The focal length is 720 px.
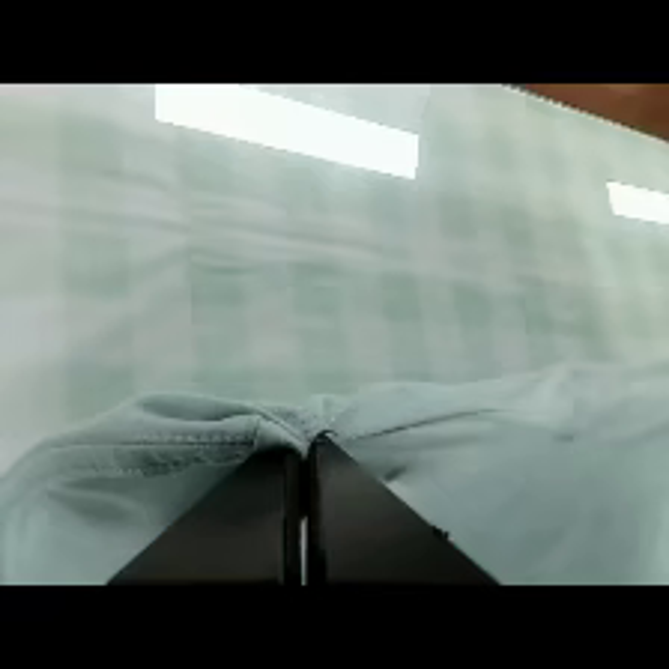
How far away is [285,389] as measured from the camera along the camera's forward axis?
463 millimetres

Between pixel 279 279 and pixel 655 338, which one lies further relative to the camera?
pixel 655 338

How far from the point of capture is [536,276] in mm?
644

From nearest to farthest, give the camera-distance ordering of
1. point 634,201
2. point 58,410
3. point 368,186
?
1. point 58,410
2. point 368,186
3. point 634,201

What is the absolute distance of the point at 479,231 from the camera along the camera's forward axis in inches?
24.37

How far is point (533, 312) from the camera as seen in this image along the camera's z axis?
62.6 cm

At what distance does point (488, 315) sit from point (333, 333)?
0.162 meters

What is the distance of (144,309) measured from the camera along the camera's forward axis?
0.426m

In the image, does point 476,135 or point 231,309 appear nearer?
point 231,309

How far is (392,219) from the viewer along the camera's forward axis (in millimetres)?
566

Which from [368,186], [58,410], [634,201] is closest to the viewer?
[58,410]

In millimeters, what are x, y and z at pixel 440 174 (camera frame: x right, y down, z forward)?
(110, -147, 614)

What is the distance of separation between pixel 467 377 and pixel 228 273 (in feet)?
0.691

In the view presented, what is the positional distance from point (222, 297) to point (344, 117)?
205 millimetres

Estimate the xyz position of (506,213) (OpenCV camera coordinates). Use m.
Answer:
(0.175, -0.120, 0.647)

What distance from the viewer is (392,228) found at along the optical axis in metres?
0.563

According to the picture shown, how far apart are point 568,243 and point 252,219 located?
13.68 inches

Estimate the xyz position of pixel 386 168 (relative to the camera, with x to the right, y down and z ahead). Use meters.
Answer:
(0.060, -0.143, 0.579)

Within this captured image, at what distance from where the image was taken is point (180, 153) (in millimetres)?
475

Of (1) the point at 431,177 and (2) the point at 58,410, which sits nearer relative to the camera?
(2) the point at 58,410

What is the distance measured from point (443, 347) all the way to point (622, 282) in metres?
0.273

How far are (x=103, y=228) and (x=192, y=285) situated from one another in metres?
0.063

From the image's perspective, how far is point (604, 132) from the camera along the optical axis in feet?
2.570
